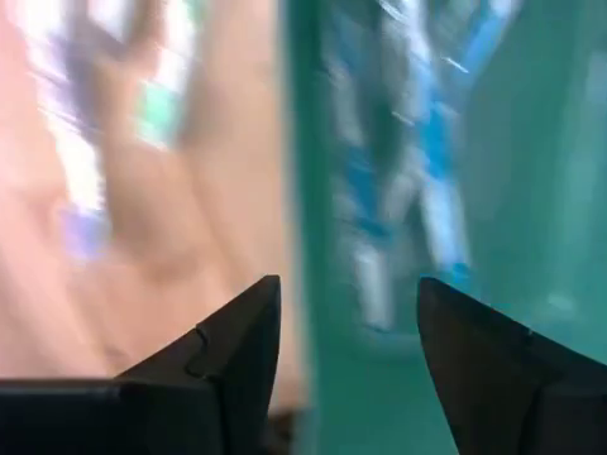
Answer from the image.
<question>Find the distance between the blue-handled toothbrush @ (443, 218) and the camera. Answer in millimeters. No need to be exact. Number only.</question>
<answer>243</answer>
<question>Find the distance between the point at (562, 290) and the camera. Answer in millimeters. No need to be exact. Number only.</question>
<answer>257</answer>
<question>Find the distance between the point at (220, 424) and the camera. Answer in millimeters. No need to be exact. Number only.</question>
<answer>64</answer>
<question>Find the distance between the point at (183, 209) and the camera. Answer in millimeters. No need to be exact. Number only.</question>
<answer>237</answer>
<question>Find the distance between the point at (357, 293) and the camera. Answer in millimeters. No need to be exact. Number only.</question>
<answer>254</answer>
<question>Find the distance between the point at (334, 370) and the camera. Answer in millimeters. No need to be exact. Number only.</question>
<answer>270</answer>
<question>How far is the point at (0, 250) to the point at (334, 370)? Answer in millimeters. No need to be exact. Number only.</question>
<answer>214</answer>
